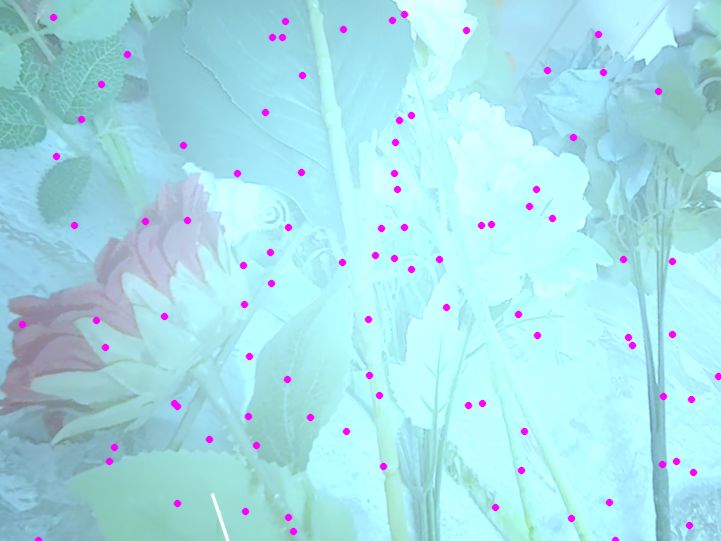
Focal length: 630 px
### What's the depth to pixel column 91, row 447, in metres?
Depth: 0.249 meters.

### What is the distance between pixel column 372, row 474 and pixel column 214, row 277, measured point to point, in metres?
It's about 0.115 meters.

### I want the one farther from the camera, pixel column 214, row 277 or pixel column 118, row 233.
pixel column 118, row 233

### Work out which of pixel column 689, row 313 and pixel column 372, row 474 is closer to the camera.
Pixel column 372, row 474 is closest.

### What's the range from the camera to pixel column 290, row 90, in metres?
I'd say 0.299 meters.

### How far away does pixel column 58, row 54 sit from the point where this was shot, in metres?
Depth: 0.305 meters.

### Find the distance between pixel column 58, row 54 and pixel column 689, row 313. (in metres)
That's roughly 0.433 meters.

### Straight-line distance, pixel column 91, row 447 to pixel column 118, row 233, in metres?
I'd say 0.087 meters.

